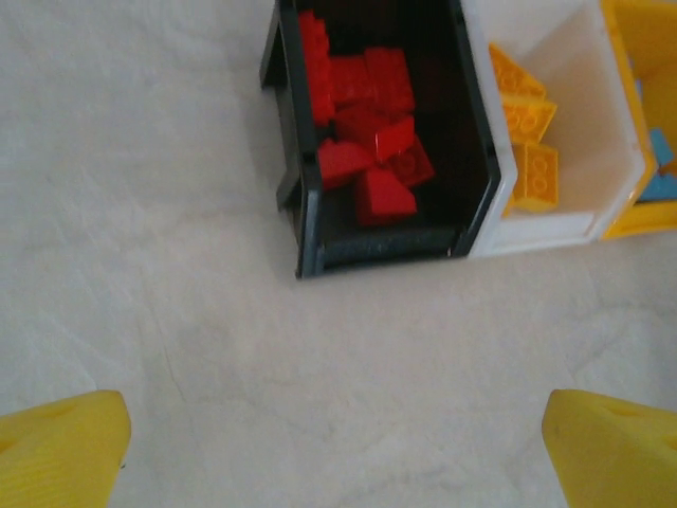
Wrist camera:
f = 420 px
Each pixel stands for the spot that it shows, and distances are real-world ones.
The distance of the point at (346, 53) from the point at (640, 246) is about 12.4 in.
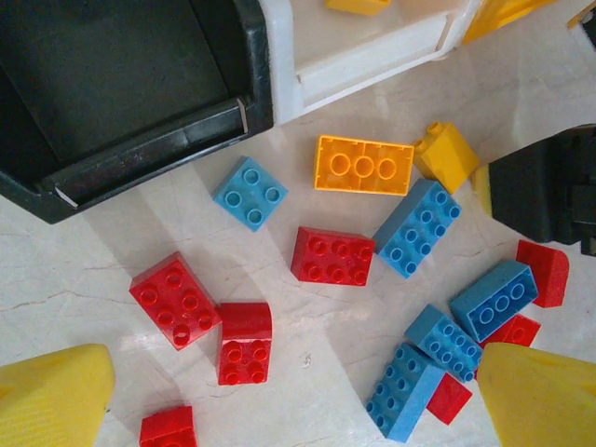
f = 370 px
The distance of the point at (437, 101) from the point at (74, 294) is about 10.3 in.
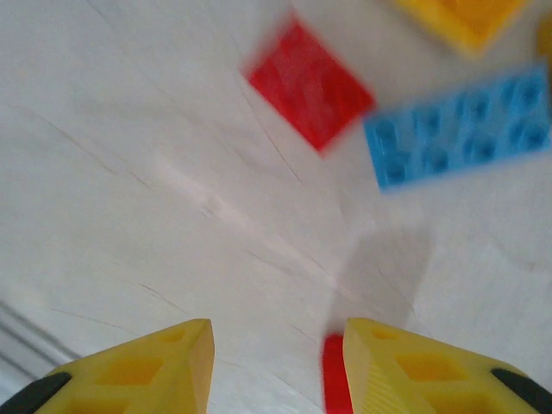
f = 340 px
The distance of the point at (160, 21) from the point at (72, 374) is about 6.2 in.
